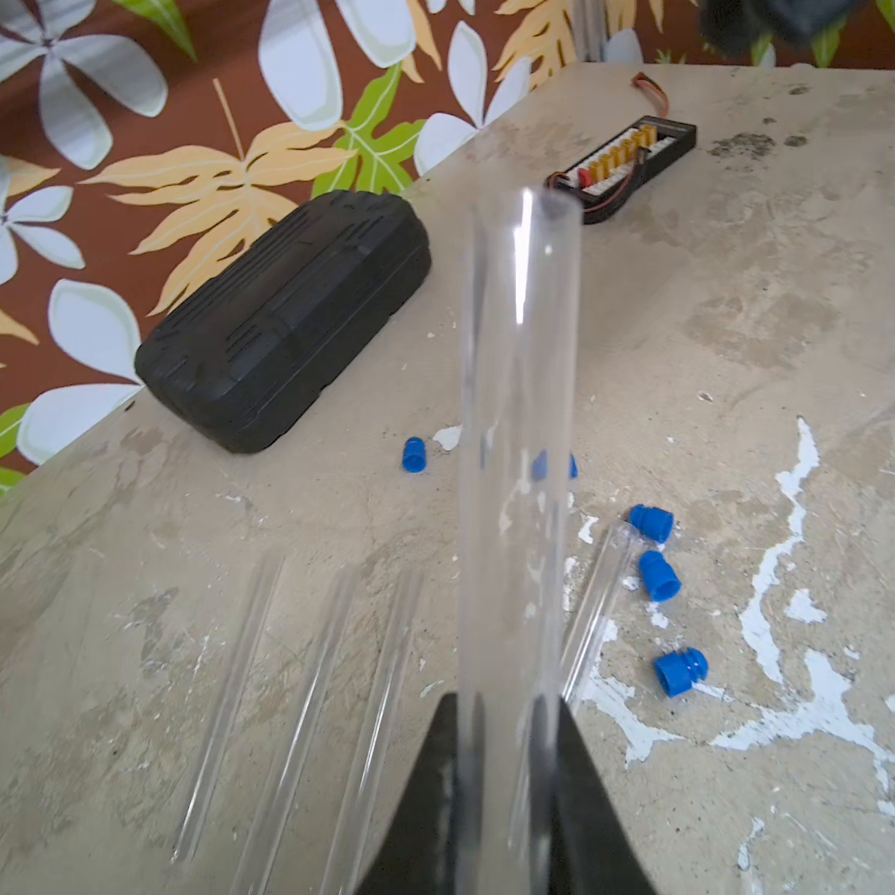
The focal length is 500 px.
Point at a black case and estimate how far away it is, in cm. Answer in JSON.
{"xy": [237, 362], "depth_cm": 35.4}
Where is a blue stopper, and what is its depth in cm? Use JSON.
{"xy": [679, 669], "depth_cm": 22.1}
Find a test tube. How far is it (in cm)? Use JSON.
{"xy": [267, 573], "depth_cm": 32.4}
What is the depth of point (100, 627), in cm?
33.3
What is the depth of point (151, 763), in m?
0.270
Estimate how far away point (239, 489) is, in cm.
37.7
